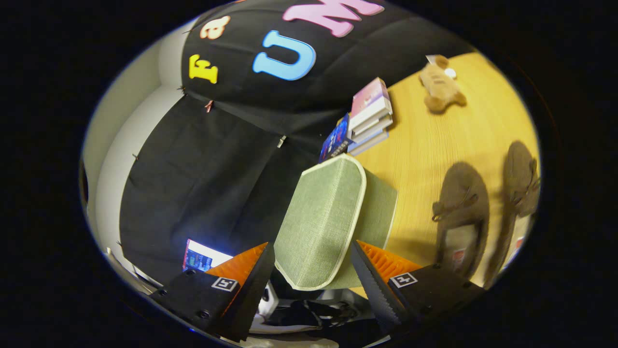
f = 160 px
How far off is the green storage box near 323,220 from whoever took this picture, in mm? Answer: Maybe 227 mm.
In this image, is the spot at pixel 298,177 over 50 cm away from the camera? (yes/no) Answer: Yes
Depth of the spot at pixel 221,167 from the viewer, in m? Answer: Its depth is about 0.998 m.
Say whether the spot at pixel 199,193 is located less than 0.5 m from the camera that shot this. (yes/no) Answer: No
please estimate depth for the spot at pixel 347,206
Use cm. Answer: The spot at pixel 347,206 sits about 24.2 cm away.
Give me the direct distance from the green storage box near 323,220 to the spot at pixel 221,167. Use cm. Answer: ~103.9 cm
